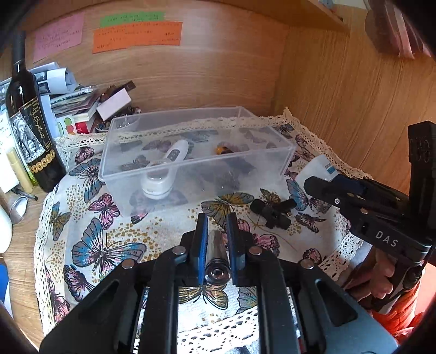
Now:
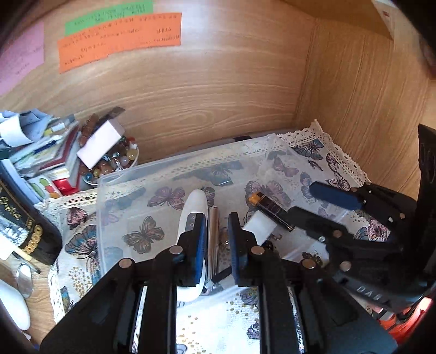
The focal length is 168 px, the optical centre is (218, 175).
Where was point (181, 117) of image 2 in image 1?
[175, 97]
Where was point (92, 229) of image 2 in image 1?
[95, 160]
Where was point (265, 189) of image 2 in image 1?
[234, 148]
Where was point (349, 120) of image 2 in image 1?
[314, 104]
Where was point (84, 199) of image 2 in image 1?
[94, 140]
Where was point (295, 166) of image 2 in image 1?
[263, 138]
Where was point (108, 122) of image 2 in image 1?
[124, 88]
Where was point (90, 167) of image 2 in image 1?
[104, 119]
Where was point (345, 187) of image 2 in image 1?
[310, 158]
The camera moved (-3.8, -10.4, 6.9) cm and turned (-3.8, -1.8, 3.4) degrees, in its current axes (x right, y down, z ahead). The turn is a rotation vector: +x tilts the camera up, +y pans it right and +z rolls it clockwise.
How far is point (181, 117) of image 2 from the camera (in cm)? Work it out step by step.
In image 1: (175, 97)
Lens distortion: too large to triangulate
Estimated depth ≈ 30.4 cm
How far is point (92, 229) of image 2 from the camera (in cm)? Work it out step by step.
In image 1: (95, 160)
Lens distortion: too large to triangulate
Estimated depth ≈ 17.5 cm
